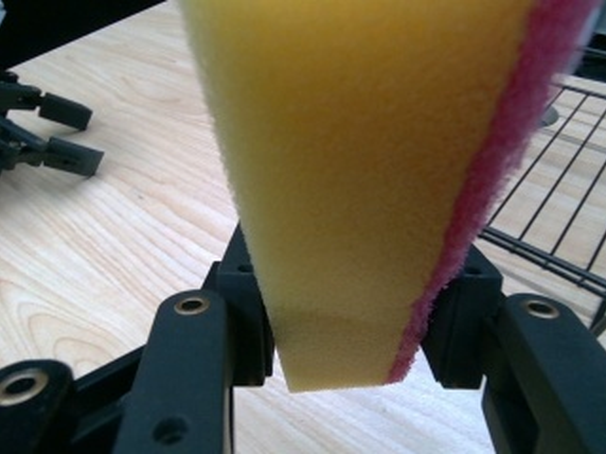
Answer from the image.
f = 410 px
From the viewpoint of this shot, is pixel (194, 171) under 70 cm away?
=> yes
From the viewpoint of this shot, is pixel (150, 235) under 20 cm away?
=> no
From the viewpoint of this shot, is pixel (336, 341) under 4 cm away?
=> no
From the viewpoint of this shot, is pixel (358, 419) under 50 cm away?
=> yes
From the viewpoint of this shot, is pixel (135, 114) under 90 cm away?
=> yes
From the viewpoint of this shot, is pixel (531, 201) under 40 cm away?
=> yes
